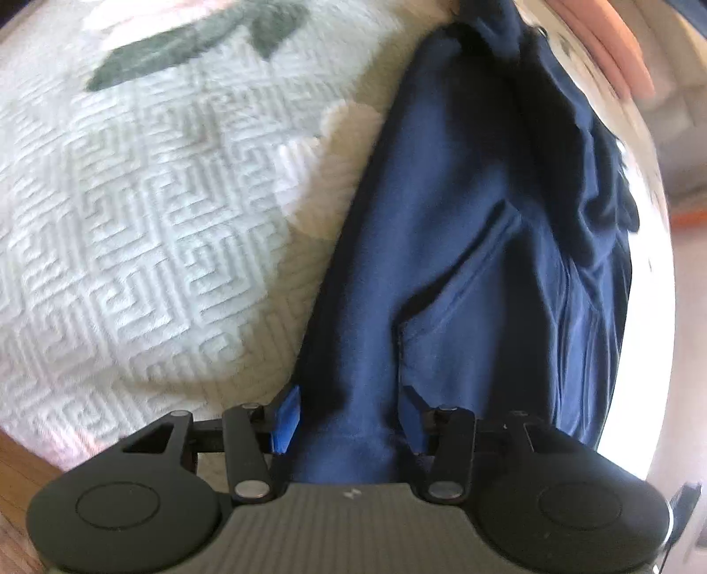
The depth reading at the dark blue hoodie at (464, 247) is 20.6 centimeters.
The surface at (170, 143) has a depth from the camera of 13.3 centimeters.
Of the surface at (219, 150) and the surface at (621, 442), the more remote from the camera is the surface at (621, 442).
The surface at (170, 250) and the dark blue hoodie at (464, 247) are 17.5 centimeters apart.
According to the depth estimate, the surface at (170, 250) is 13.5 centimeters from the camera.
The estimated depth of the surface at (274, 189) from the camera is 15.8 centimeters.
